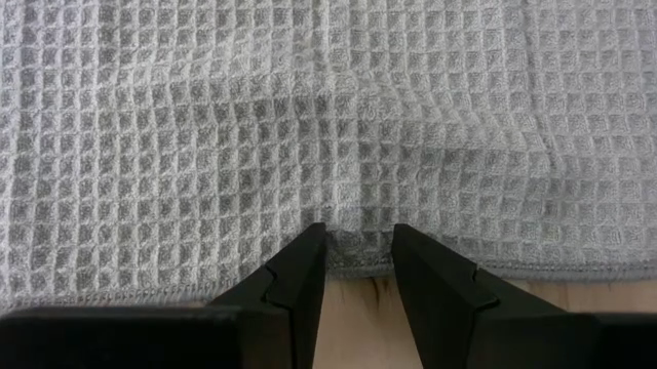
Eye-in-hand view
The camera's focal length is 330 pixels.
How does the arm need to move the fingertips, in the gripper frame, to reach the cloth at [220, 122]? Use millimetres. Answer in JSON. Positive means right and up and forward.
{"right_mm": -46, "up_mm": 38, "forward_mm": 12}

